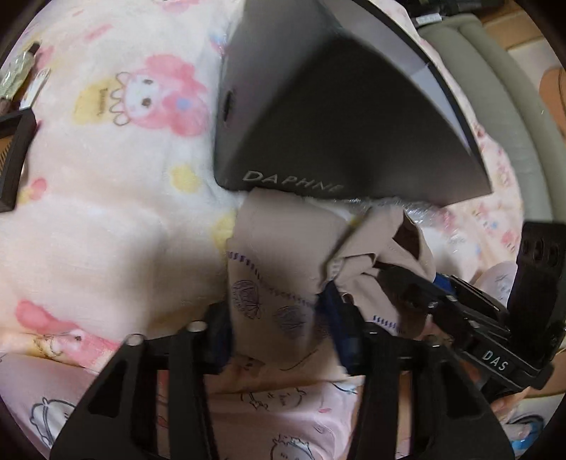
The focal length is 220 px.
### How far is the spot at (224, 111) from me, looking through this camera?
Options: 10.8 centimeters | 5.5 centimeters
10.8 centimeters

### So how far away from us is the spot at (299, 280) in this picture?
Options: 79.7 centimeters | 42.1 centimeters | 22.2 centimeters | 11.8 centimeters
11.8 centimeters

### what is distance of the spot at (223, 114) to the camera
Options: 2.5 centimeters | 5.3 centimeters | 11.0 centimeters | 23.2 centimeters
11.0 centimeters

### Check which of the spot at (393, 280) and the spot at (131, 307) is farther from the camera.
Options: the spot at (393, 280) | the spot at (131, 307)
the spot at (393, 280)

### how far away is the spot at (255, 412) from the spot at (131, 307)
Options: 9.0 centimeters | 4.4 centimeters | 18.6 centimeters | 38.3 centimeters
9.0 centimeters

